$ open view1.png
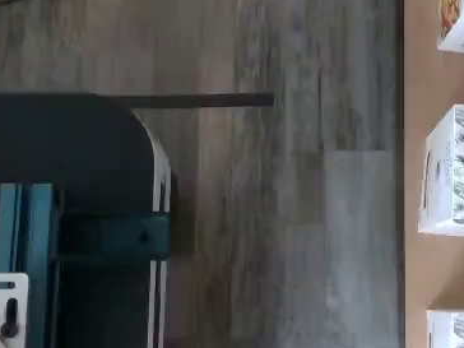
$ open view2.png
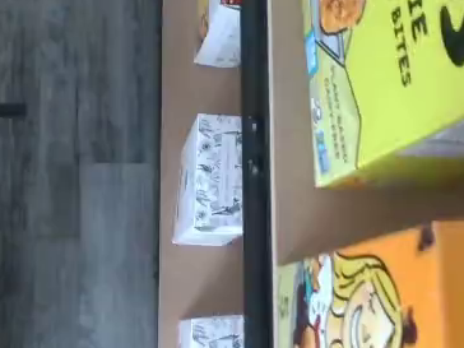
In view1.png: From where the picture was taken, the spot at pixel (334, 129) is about 1.009 metres away.
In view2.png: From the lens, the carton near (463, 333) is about 0.166 metres away.
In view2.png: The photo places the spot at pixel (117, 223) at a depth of 1.030 metres.
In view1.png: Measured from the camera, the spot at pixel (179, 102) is 1.021 metres away.
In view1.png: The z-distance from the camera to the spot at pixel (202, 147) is 1.025 metres.
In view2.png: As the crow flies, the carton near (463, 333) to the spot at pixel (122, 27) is 0.971 metres.
